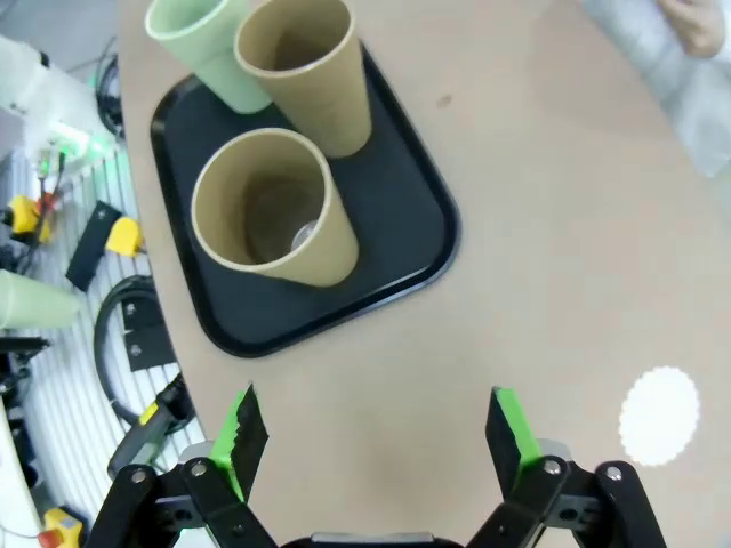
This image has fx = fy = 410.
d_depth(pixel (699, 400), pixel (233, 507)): 9.2in
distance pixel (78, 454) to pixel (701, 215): 37.8in
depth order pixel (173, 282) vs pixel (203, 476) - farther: pixel (173, 282)
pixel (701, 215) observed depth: 13.2in
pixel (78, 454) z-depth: 21.7in
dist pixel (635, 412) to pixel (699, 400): 3.2in
